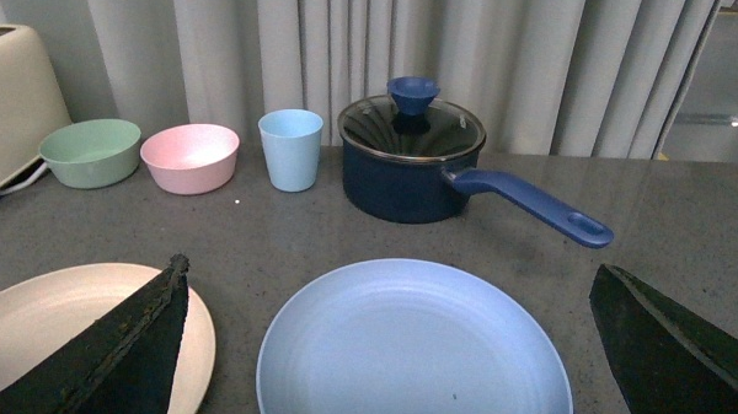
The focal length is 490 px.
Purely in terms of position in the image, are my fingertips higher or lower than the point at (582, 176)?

lower

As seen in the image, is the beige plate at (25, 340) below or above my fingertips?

below

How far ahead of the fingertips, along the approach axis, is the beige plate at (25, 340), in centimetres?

19.2

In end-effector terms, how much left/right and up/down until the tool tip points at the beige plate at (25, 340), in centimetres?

26.6 to the left, 24.6 down

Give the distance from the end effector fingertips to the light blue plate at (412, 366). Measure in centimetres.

31.5

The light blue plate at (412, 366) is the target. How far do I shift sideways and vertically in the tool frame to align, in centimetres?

4.5 to the right, 25.6 down

